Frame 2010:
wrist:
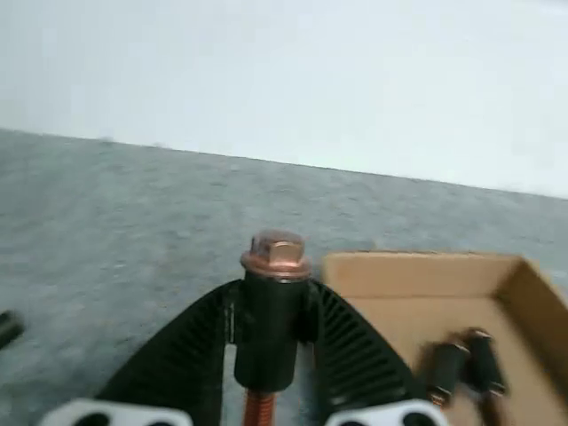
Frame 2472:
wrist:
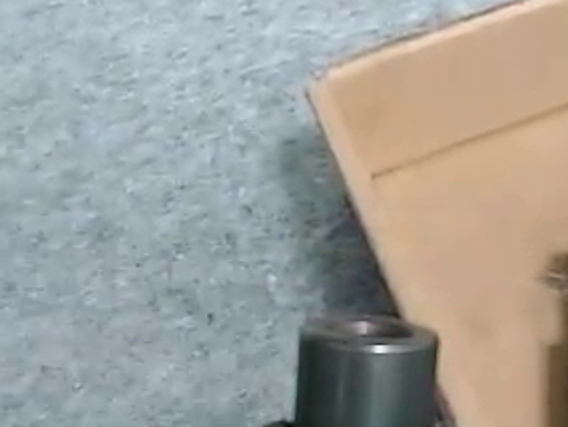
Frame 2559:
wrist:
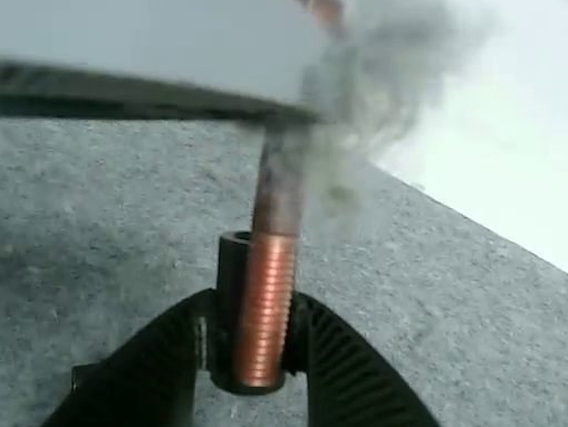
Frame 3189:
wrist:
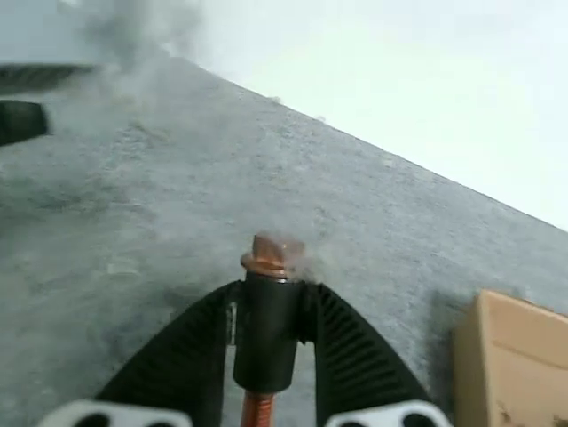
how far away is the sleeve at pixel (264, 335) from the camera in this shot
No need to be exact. 118 mm
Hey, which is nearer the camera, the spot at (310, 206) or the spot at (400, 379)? the spot at (400, 379)
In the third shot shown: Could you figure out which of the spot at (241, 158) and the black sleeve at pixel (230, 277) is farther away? the spot at (241, 158)
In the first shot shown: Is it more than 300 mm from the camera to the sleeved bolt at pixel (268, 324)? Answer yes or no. no
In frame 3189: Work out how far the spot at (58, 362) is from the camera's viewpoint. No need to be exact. 193 mm
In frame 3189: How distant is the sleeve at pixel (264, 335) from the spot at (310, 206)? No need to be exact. 229 mm
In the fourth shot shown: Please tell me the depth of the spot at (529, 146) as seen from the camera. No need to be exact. 397 mm
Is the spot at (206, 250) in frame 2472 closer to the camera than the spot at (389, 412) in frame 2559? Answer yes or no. no
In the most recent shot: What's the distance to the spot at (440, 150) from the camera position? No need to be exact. 436 mm
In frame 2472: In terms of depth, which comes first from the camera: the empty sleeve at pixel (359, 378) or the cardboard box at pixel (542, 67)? the empty sleeve
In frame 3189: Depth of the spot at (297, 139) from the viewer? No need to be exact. 433 mm
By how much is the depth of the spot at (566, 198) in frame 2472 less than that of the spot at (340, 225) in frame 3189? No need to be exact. 92 mm
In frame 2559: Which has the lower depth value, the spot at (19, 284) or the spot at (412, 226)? the spot at (19, 284)
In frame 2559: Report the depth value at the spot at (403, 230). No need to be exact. 419 mm
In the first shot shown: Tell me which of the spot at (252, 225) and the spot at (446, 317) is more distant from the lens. the spot at (252, 225)
